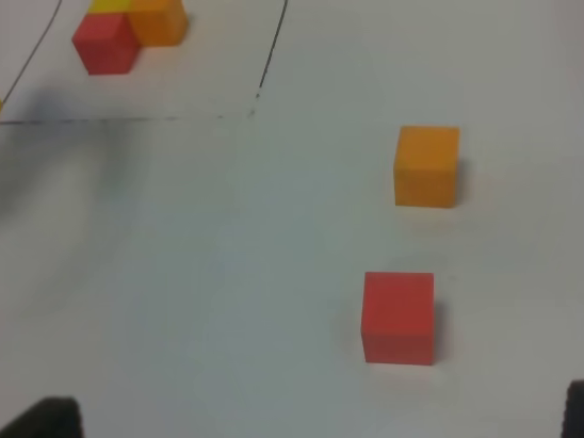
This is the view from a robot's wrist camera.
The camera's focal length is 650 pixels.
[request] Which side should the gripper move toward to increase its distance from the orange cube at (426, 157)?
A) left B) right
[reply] A
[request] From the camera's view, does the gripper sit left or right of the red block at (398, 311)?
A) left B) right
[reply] A
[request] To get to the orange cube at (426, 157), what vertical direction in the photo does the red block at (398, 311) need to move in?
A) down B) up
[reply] B
